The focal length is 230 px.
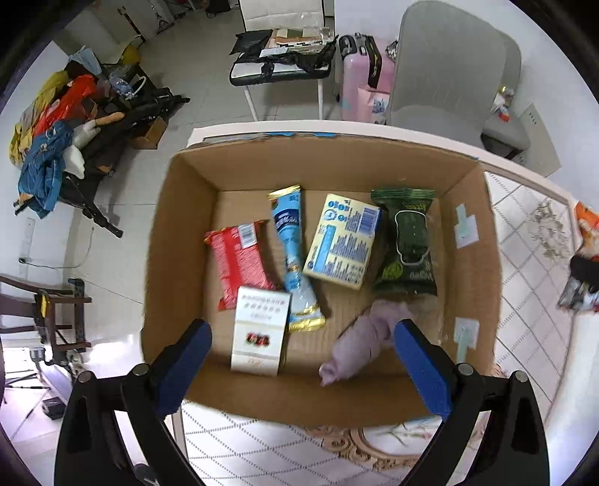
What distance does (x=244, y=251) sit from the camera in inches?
10.35

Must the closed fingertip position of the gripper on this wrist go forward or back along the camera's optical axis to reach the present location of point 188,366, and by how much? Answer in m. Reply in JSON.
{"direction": "back", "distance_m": 0.050}

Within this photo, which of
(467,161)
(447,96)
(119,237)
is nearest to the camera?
(467,161)

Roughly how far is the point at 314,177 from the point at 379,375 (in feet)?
0.852

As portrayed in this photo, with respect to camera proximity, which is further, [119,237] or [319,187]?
[119,237]

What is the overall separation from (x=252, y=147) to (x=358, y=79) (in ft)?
2.742

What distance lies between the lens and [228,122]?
1.211m

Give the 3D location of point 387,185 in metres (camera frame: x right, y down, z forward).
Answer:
(0.107, -0.086, 0.263)

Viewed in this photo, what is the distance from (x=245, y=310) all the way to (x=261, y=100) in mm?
1436

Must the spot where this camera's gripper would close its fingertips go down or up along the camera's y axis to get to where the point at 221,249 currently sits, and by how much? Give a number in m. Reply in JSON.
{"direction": "up", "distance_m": 0.041}

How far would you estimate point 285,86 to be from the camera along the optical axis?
1.212 m

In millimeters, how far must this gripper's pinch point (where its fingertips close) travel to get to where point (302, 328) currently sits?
132

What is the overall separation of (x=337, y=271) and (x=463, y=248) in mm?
155

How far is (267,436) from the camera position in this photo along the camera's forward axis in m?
0.258

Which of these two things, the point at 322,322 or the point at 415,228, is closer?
the point at 415,228

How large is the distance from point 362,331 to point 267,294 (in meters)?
0.110

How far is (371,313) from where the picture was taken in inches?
8.99

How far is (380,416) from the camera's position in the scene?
156 millimetres

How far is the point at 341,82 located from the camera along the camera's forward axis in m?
0.809

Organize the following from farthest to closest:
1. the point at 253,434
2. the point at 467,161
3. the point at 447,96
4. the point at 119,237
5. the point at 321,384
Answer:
the point at 119,237
the point at 447,96
the point at 253,434
the point at 321,384
the point at 467,161

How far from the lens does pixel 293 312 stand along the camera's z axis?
255mm

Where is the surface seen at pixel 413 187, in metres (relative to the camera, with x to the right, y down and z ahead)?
(0.142, -0.086, 0.258)

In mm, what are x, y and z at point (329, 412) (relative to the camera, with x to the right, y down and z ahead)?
(25, 142, 169)

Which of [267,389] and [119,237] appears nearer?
[267,389]

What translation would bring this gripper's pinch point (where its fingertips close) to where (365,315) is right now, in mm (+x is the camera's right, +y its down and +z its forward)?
(68, 31, 101)

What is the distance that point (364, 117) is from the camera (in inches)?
33.15

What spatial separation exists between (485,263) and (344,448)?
1.018 feet
